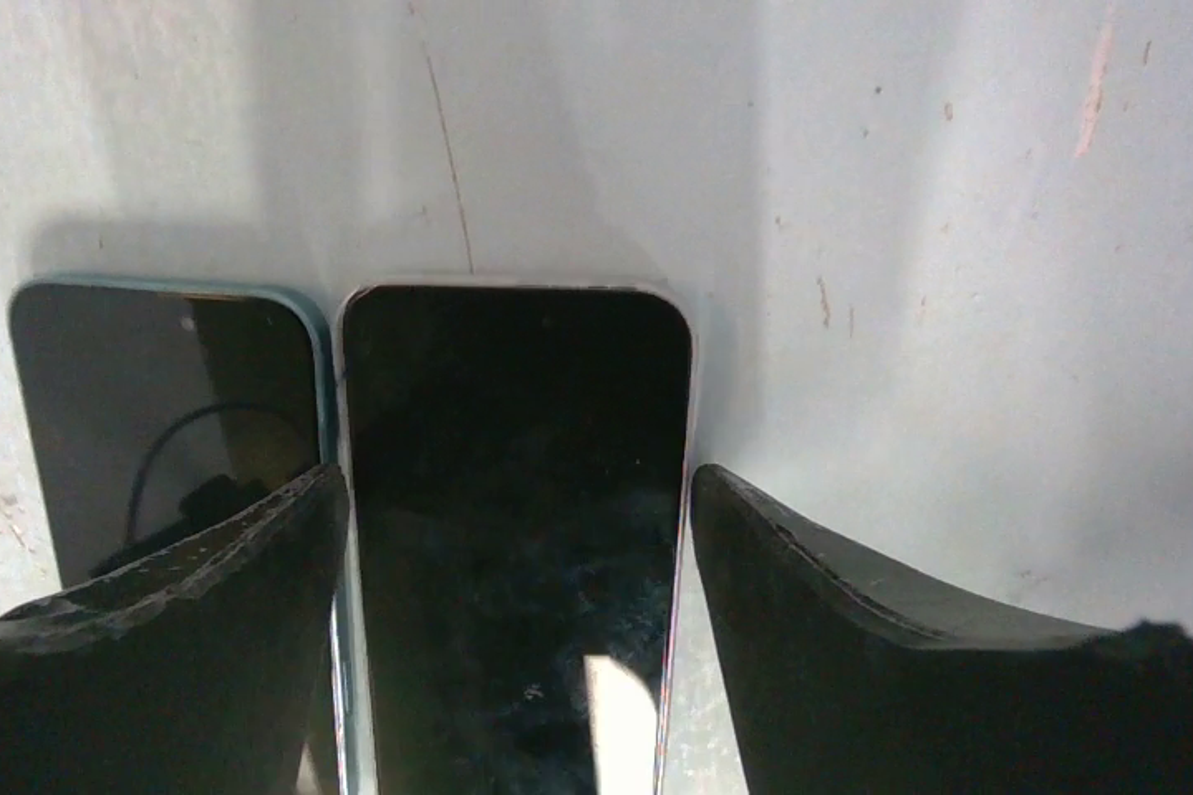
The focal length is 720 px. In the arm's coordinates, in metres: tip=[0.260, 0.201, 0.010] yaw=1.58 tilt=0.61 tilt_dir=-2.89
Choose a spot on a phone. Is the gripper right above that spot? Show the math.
Phone: pixel (171, 368)
Where the gripper would land: (517, 484)
Gap right in the image: about -0.075 m
Gap up in the image: about 0.024 m
Image right, in the arm's axes = (cos(yaw), sin(yaw)) = (cos(1.58), sin(1.58)) = (-0.009, 1.000)
Image up, in the arm's axes = (-sin(yaw), cos(yaw)) = (-1.000, -0.009)
Move = gap right * image right + gap up * image up = -0.075 * (-0.009, 1.000) + 0.024 * (-1.000, -0.009) = (-0.023, -0.075) m
Target = tip + move = (0.260, 0.201) + (-0.023, -0.075) = (0.237, 0.126) m
Length of the move = sqrt((-0.023)^2 + (-0.075)^2) = 0.078 m
Lined up (within 0.02 m)? 0.078 >= 0.02, so no
